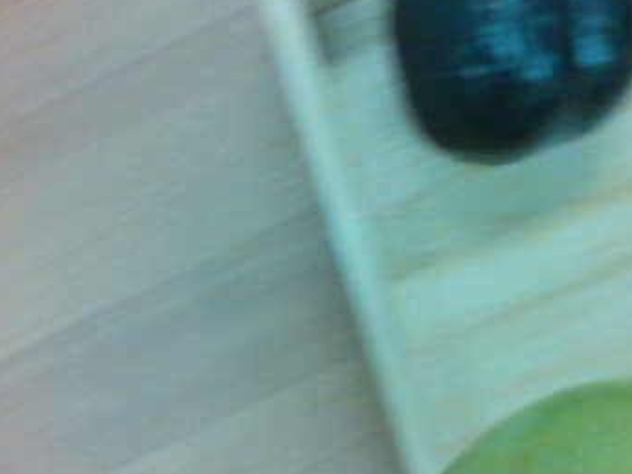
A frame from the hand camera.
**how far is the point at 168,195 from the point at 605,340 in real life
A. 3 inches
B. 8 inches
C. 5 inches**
C.

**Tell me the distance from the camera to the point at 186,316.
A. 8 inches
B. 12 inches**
B.

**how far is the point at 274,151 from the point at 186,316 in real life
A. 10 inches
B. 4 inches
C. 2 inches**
C.

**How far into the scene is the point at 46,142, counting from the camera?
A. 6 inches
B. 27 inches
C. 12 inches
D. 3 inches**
C.

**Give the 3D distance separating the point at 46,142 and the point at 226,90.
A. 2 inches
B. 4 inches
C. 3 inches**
A.

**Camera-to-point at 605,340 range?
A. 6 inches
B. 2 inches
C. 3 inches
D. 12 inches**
D.

